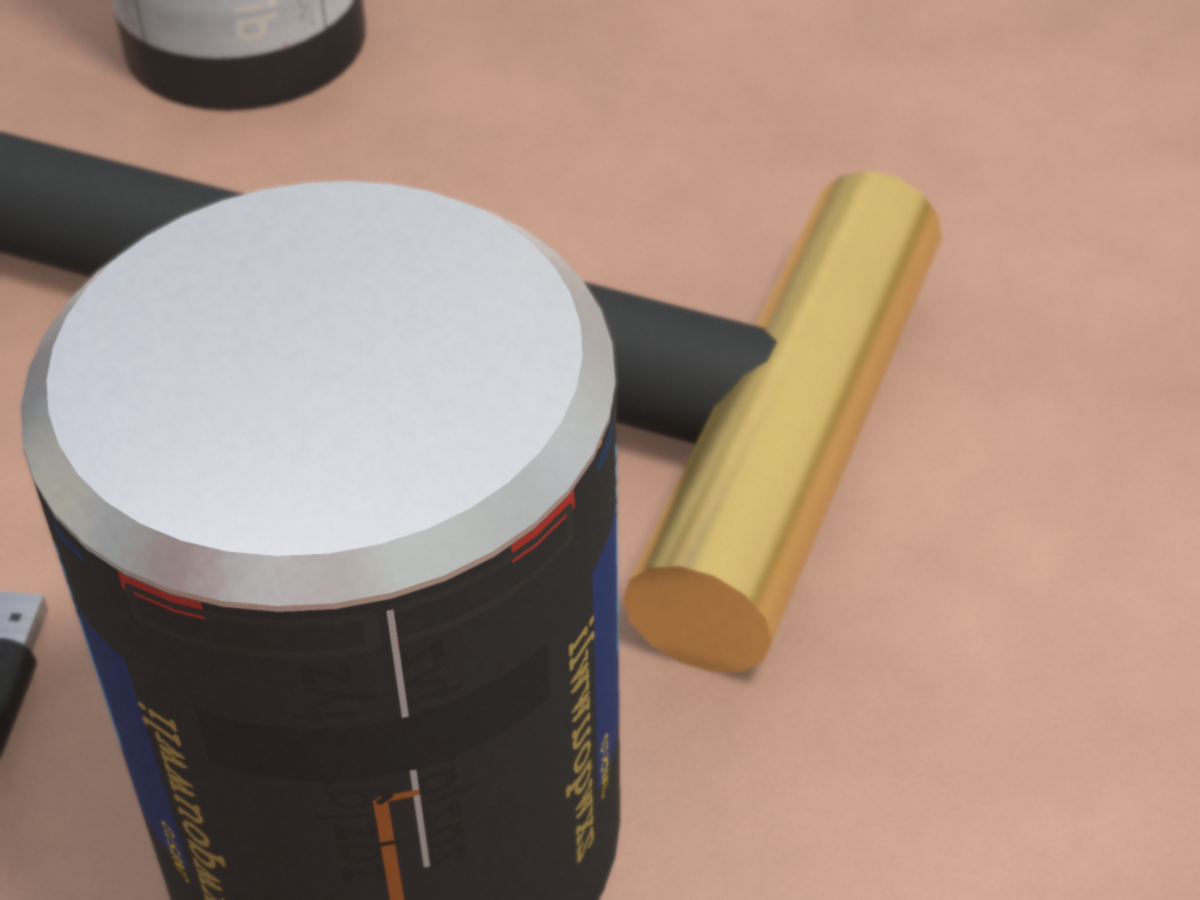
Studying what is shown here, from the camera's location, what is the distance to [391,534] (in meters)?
0.23

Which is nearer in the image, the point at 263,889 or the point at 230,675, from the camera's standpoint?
the point at 230,675

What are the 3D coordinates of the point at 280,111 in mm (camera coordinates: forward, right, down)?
(461, -73, -78)

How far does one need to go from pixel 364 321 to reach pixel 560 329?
0.081 feet

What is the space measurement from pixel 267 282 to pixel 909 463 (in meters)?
0.16

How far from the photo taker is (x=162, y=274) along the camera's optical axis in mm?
259

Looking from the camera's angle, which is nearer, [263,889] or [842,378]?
[263,889]

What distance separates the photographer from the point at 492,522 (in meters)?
0.23

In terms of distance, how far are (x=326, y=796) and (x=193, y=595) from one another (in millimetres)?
40

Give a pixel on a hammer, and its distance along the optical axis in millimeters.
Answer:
(671, 374), 370 millimeters

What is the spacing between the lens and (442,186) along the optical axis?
0.44 metres

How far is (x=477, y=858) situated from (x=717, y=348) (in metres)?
0.13

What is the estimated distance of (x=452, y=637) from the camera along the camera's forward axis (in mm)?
237

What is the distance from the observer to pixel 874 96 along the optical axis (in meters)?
0.46

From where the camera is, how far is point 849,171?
0.44 m

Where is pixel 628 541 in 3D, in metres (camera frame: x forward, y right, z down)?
(0.371, 0.005, 0.017)

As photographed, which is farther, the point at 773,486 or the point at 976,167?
the point at 976,167

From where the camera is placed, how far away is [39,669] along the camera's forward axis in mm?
353
